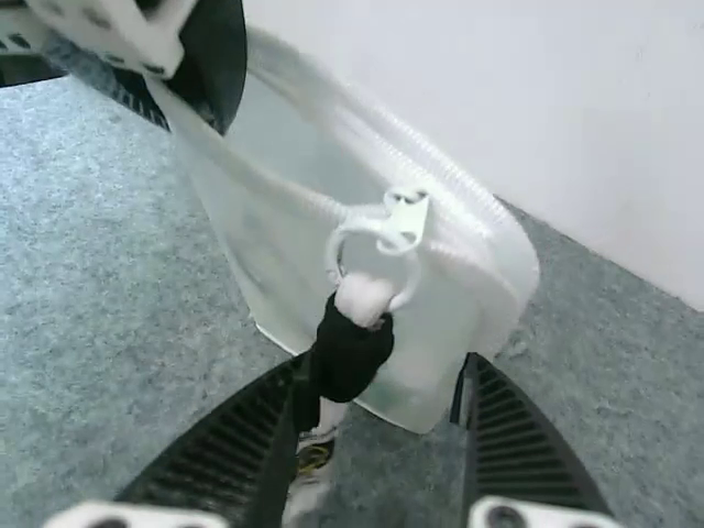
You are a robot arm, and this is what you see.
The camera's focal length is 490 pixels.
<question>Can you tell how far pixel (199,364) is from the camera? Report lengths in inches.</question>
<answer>11.7 inches</answer>
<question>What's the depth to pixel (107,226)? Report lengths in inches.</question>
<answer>14.4 inches</answer>
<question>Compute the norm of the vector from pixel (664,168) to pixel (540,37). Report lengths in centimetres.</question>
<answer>14.6 centimetres</answer>
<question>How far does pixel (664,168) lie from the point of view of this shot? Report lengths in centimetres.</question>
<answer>38.8 centimetres</answer>
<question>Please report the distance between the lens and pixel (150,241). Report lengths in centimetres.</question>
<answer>36.1 centimetres</answer>
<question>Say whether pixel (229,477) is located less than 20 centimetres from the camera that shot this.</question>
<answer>yep</answer>
